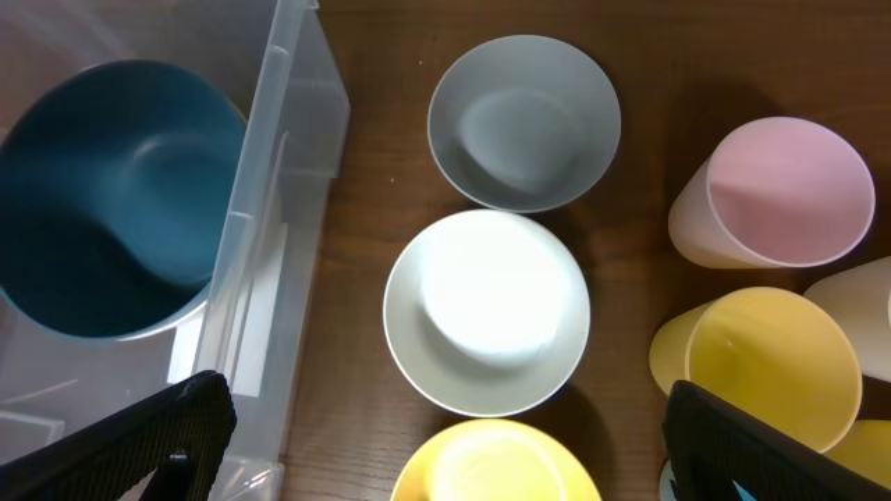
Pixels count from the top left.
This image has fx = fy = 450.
> If someone said the camera shows the pink cup on the gripper's left, would you agree or disagree?
[1] disagree [2] agree
[1]
> Would you agree or disagree with calling it a mistake to say the pink cup is right of the gripper from the camera's view?
[1] disagree [2] agree
[1]
